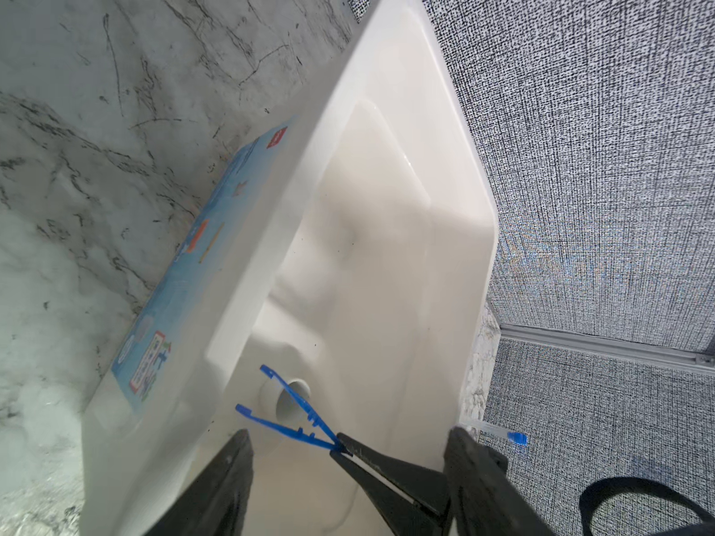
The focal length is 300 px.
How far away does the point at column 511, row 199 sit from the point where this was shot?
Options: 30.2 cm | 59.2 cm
59.2 cm

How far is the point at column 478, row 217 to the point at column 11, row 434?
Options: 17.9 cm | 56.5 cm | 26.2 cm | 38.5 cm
38.5 cm

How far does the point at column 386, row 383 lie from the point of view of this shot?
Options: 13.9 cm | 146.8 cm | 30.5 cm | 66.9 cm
30.5 cm

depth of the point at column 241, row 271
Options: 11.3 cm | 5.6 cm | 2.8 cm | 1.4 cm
11.3 cm

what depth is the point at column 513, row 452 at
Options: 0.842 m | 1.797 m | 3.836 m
0.842 m

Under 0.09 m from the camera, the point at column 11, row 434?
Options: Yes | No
No

